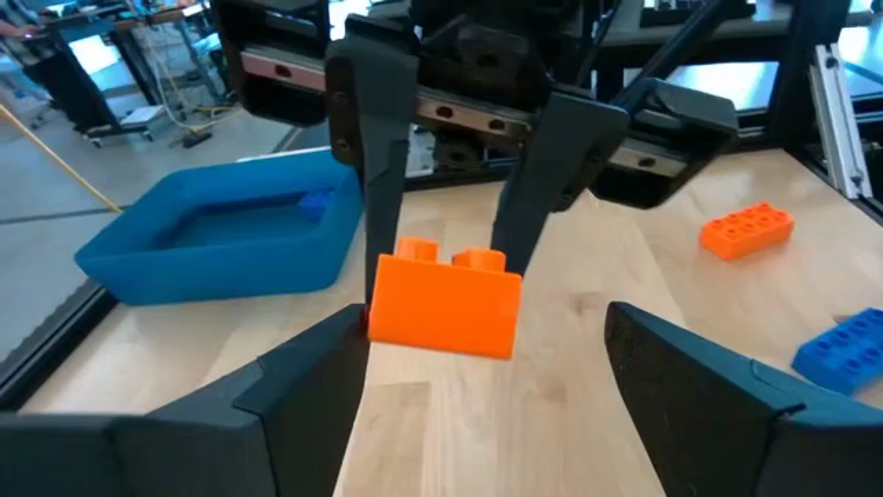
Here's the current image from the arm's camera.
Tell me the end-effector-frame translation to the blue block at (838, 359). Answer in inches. 8.7 in to the right, 3.7 in down, 5.1 in forward
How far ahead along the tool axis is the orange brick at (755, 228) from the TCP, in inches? approximately 9.9 in
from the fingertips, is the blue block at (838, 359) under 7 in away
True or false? false
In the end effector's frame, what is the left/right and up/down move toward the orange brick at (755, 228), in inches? 9.5 in to the right, 1.9 in down
